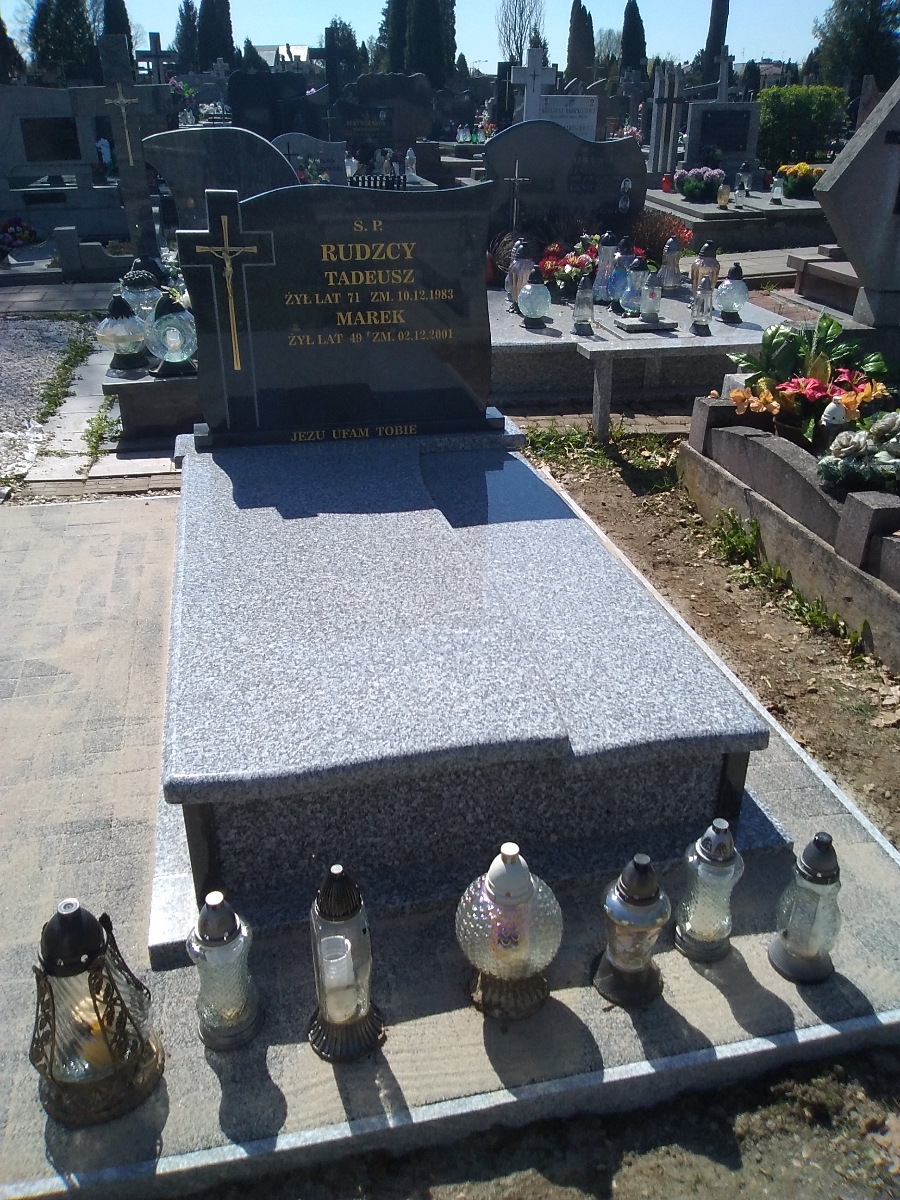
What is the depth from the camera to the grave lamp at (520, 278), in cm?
527.8
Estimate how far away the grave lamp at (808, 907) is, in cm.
180.6
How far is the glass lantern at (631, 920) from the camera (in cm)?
169.7
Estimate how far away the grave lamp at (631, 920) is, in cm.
169.7
